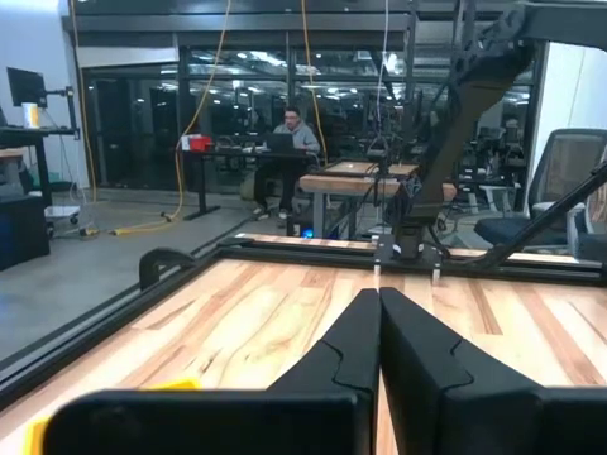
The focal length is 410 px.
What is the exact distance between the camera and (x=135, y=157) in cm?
521.1

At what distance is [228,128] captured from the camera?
4.843 m

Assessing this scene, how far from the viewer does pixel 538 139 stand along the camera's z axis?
3468 mm

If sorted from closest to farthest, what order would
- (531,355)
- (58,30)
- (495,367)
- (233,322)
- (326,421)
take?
(326,421)
(495,367)
(531,355)
(233,322)
(58,30)

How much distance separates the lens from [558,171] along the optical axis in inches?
88.13

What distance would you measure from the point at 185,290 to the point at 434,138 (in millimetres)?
465

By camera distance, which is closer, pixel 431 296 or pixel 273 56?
pixel 431 296

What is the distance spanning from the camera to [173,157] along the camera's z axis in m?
5.137

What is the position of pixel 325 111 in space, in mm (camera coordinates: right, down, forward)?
(245, -1232, 4372)

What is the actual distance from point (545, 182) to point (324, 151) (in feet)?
7.105

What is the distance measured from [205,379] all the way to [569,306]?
1.772 ft

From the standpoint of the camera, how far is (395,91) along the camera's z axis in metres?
4.336

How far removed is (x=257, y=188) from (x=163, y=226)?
3.381 ft

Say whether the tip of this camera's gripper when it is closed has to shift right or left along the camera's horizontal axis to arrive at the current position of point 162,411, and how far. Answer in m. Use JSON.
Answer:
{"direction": "left", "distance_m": 0.033}

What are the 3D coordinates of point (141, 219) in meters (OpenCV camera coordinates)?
(-1.707, -0.086, 4.519)

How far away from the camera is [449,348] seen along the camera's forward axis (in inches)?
2.68

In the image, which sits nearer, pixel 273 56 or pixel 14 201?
pixel 14 201

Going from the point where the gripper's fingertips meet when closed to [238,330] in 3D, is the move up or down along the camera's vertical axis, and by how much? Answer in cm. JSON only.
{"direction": "down", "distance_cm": 11.4}

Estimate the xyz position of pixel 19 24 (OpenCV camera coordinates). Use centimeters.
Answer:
(-294.5, -211.9, 457.2)

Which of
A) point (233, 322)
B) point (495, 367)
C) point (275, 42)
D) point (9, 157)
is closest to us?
point (495, 367)

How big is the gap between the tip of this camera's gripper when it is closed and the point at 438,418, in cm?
5.1

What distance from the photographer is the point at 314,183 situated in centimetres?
204.8

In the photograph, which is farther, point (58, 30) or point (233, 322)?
point (58, 30)

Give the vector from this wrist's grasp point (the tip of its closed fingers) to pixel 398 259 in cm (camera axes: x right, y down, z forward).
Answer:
(15.8, 4.0, 64.2)

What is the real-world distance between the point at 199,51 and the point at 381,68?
2092mm

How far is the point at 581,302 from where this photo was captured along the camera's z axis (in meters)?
0.610

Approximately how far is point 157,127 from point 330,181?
145.98 inches
